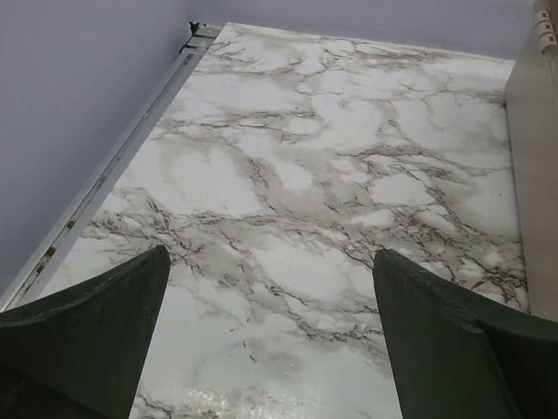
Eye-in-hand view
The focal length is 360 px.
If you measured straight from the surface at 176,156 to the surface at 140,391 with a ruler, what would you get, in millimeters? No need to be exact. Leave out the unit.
217
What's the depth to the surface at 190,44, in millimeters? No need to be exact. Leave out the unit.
519
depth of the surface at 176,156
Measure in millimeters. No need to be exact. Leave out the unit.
369
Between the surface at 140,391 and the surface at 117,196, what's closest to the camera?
surface at 140,391
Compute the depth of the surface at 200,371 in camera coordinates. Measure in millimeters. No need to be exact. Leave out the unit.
250
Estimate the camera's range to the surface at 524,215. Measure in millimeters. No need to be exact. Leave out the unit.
304
